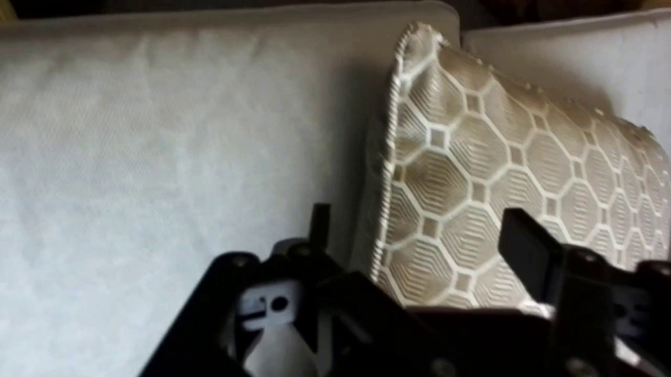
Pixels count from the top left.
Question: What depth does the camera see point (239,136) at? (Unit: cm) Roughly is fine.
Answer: approximately 31 cm

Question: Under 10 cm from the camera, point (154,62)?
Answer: nope

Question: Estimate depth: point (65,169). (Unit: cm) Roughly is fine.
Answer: approximately 26 cm

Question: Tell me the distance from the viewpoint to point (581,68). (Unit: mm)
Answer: approximately 542 mm

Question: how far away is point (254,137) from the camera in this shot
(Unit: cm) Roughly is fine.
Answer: approximately 32 cm

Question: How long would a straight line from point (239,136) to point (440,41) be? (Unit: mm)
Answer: approximately 173 mm

